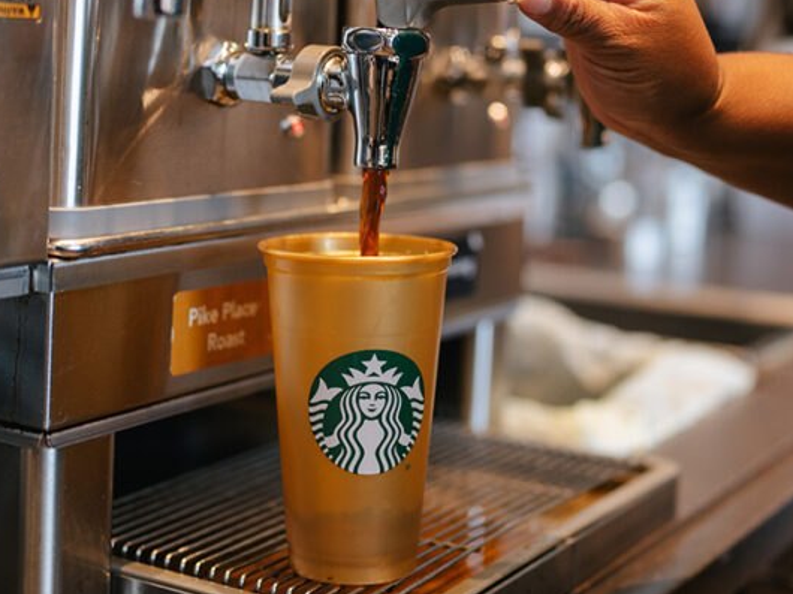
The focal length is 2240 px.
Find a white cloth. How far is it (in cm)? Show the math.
Location: (608, 383)
Edge pixels: (509, 376), (748, 392)
Apparent span = sqrt((748 - 509)**2 + (392 - 376)**2) = 240 px
Real span ~ 16.6 cm
Distance from the camera = focal length * real span / apparent span = 2240 * 16.6 / 240 = 154.9 cm
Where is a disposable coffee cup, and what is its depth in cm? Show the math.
Location: (353, 398)
Edge pixels: (353, 582), (356, 235)
Apparent span = sqrt((356 - 353)**2 + (582 - 235)**2) = 347 px
Real span ~ 14.6 cm
Distance from the camera = focal length * real span / apparent span = 2240 * 14.6 / 347 = 94.2 cm
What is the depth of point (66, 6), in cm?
94.7
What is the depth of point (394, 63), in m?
0.93
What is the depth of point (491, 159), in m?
1.28
